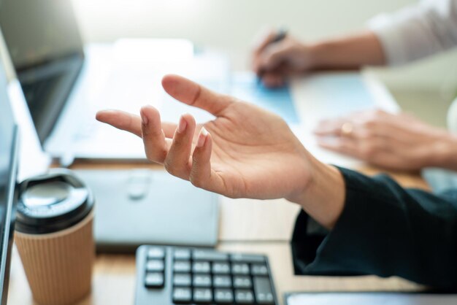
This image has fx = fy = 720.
**Is the width of the black cup lid above 40mm? (yes/no)**
yes

**Which of the black cup lid and the pen @ x=273, y=41 is at the front, depth-wise?**
the black cup lid

